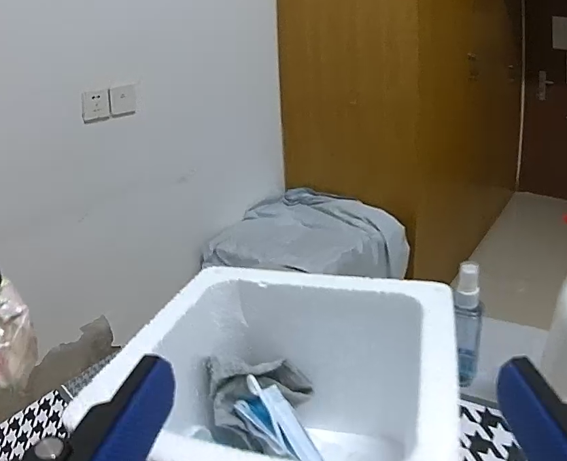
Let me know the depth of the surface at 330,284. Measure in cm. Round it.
28 cm

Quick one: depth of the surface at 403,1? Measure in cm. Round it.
120 cm

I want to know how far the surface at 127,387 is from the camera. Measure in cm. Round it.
10 cm

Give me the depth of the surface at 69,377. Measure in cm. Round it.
111 cm

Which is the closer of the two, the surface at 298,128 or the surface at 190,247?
the surface at 190,247

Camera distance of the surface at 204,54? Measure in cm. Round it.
131 cm

